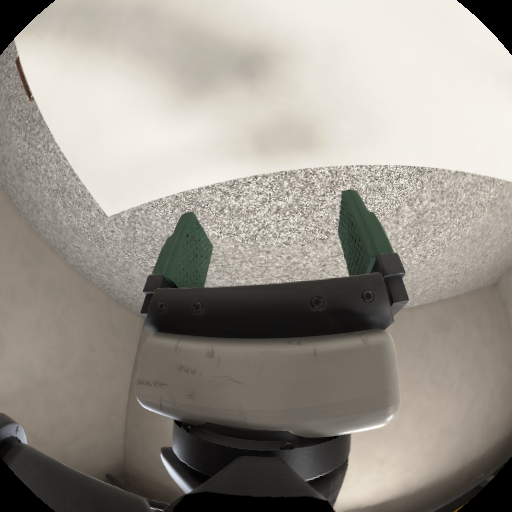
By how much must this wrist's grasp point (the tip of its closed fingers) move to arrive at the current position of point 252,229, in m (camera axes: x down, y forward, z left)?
(-0.164, 1.252, 0.033)

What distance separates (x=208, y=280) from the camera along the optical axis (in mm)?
2003

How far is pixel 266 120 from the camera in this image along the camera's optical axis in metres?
0.19

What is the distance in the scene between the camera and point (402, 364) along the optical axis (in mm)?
2054

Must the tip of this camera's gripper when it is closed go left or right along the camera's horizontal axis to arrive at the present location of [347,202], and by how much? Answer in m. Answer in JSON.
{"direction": "right", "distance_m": 0.042}

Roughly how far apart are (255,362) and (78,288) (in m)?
3.54

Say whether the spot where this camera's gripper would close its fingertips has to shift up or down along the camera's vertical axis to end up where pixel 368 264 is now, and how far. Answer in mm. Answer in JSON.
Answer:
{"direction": "down", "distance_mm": 27}

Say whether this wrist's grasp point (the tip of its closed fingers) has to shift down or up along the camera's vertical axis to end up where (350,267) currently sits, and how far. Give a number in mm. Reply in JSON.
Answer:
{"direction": "down", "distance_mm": 30}

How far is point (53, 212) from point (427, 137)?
2588 millimetres

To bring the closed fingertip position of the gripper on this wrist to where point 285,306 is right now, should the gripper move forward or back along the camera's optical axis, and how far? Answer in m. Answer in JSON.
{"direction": "back", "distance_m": 0.066}

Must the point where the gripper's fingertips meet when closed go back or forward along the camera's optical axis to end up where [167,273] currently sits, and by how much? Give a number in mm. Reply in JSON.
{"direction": "back", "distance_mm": 35}

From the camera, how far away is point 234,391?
48 mm

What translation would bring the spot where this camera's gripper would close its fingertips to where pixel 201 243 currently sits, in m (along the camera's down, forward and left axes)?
(0.015, 0.004, 0.047)

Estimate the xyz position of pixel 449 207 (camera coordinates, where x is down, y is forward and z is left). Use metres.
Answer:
(-0.387, 0.984, -1.546)

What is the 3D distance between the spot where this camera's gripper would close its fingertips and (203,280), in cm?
6.0

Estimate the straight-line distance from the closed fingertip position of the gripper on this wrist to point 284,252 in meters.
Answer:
1.46

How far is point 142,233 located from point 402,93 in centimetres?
175.0

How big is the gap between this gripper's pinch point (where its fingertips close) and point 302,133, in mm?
146

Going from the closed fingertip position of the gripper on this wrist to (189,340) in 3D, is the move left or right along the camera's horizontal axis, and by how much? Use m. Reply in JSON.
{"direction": "left", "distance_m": 0.032}

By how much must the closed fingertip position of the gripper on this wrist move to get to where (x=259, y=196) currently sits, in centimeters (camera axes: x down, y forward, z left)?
(-33.7, 102.3, -1.3)
